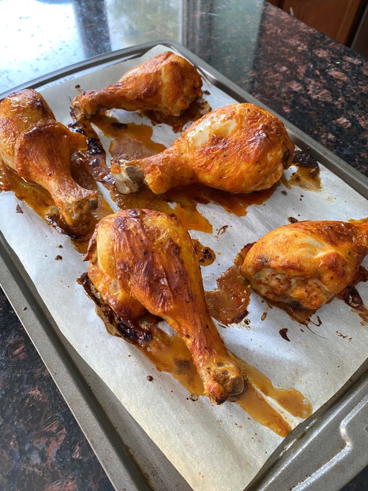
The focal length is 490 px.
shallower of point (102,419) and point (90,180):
point (102,419)
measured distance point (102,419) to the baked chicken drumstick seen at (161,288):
72 mm
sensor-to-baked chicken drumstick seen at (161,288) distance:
252 mm
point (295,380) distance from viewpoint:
261 mm
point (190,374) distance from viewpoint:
265 mm
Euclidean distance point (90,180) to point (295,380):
188 mm
